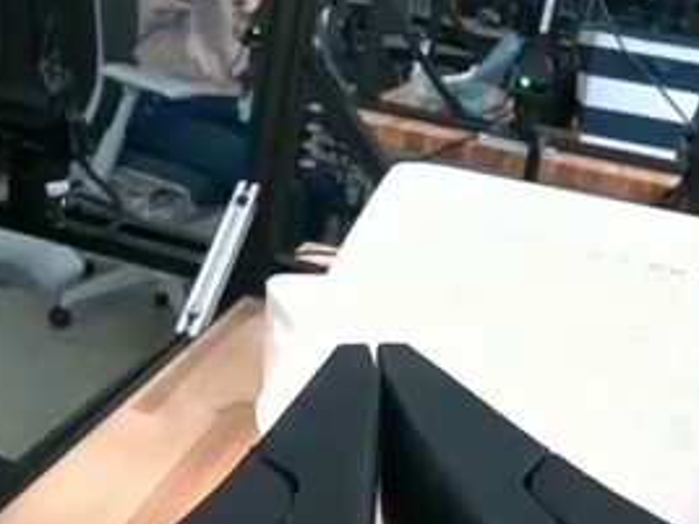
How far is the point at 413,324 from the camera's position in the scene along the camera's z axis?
1.395 feet

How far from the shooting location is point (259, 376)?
64.5 cm

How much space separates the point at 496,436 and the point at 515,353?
36.6 centimetres

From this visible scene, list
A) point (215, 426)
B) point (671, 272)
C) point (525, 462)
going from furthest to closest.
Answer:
point (215, 426) > point (671, 272) > point (525, 462)

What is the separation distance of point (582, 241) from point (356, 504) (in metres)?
0.379

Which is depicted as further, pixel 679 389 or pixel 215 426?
pixel 215 426

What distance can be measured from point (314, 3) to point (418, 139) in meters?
0.876

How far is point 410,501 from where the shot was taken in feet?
0.285

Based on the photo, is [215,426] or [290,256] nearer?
[215,426]

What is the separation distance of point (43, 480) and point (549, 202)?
32.6cm

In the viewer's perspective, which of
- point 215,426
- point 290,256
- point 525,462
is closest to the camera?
point 525,462

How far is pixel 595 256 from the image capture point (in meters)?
0.427

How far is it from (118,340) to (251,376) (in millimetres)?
115

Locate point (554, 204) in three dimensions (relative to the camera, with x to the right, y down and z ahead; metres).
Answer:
(0.103, -0.029, 0.432)

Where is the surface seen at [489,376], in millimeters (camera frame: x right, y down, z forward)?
(70, 58, 431)

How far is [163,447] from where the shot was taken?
0.538 m

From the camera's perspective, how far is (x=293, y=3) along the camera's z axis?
69.8cm

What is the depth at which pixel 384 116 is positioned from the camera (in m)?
1.640

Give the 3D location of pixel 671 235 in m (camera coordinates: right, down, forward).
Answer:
(0.160, -0.013, 0.428)

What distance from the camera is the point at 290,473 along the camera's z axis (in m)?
0.071

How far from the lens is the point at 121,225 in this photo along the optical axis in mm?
870

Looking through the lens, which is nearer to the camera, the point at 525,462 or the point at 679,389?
the point at 525,462

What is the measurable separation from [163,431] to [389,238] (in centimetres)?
23.0
